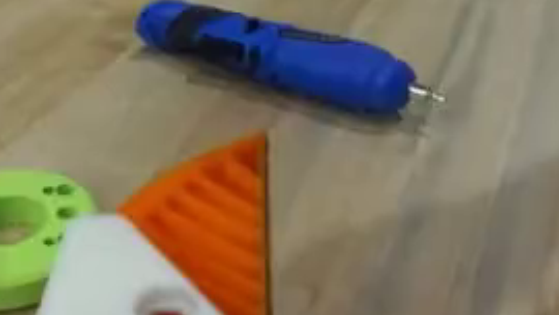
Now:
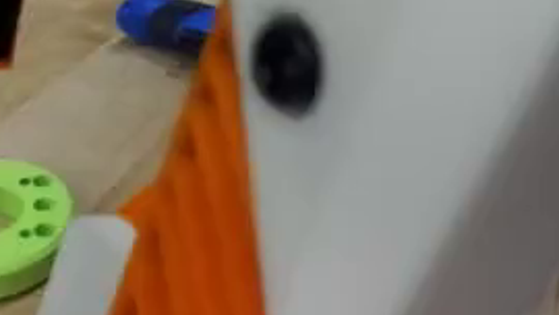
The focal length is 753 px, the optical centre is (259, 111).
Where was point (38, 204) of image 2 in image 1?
[61, 212]
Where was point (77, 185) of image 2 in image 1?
[100, 192]
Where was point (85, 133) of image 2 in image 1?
[107, 141]
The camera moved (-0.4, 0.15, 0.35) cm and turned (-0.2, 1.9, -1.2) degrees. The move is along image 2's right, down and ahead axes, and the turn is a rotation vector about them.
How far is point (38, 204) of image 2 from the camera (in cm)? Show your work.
Match in image 1: (61, 212)
Lens distortion: small
With the camera's turn undone = (61, 212) rotated by (0.2, -1.9, 1.2) degrees = (32, 206)
Shift in x = 32 - 38 = -6 px, too small to triangulate
Depth by eye ≈ 38.3 cm
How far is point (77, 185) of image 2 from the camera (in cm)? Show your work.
Match in image 1: (100, 192)
Lens distortion: small
With the camera's turn undone = (100, 192) rotated by (0.2, -1.9, 1.2) degrees = (72, 186)
Shift in x = 72 - 77 = -5 px, too small to triangulate
Depth by eye ≈ 42.6 cm
